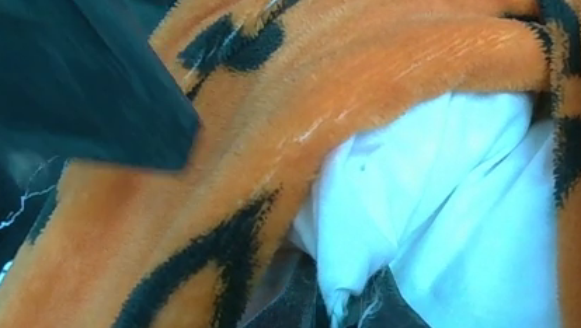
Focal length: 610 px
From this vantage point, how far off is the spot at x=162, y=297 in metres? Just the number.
0.12
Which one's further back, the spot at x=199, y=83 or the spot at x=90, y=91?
spot at x=199, y=83
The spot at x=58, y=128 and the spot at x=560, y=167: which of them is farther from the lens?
spot at x=560, y=167
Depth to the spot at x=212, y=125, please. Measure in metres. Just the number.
0.15
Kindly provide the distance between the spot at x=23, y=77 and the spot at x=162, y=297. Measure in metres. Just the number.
0.05
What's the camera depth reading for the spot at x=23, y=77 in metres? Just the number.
0.10
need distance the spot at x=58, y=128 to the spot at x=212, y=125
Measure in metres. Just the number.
0.05
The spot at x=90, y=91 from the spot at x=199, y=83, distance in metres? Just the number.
0.06
